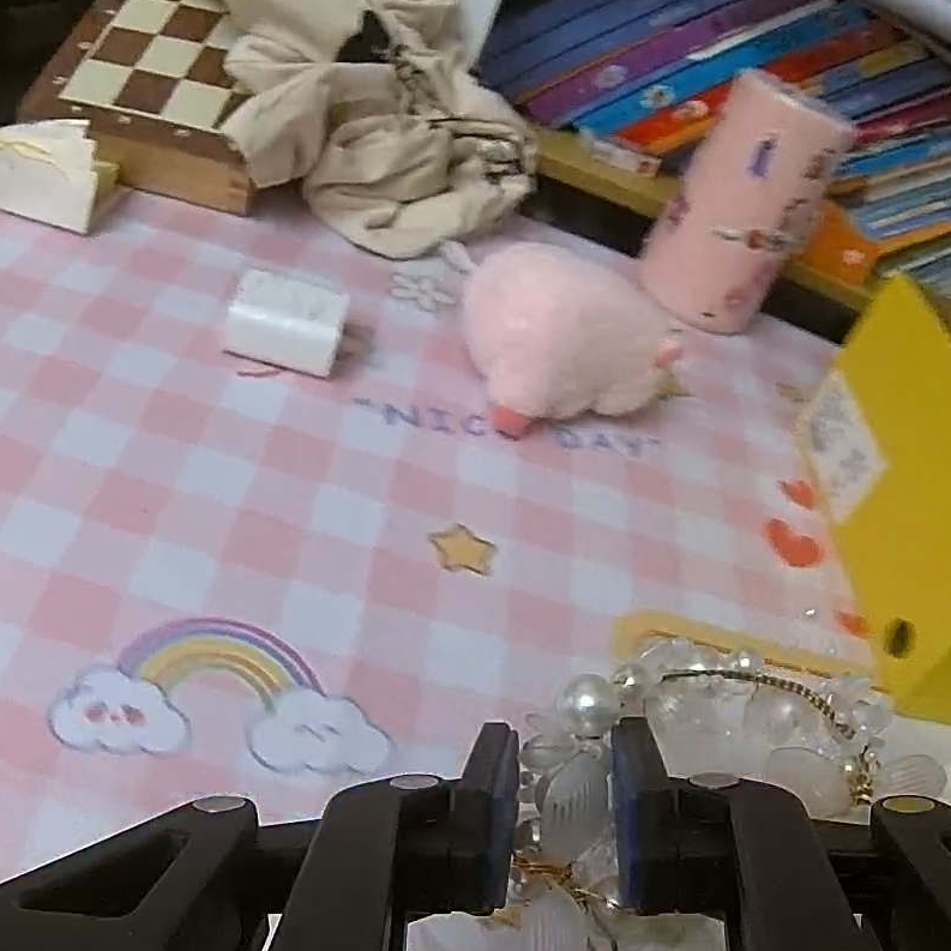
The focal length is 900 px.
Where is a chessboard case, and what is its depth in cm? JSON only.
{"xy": [152, 83], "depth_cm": 41.5}
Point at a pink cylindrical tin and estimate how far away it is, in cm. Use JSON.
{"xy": [746, 203], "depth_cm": 52.2}
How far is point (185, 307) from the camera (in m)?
0.385
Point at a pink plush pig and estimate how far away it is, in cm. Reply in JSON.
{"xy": [560, 347], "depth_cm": 38.9}
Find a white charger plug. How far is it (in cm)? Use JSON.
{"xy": [284, 323], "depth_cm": 36.7}
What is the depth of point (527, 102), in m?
0.630
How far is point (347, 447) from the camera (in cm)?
36.4
